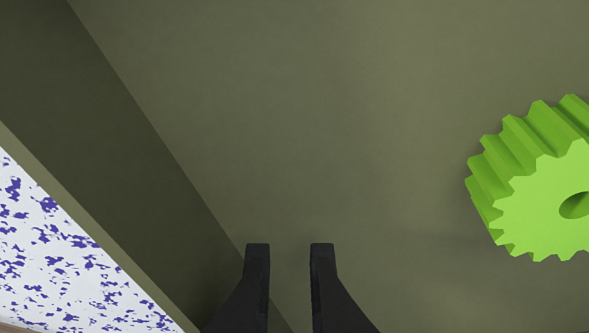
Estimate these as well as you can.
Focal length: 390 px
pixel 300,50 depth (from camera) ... 97 mm
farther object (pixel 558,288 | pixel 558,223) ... pixel 558,288
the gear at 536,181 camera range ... 98 mm
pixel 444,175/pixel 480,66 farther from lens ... pixel 444,175
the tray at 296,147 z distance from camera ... 115 mm
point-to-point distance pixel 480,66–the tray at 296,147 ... 53 mm
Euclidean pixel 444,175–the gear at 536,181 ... 27 mm
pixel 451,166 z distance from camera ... 119 mm
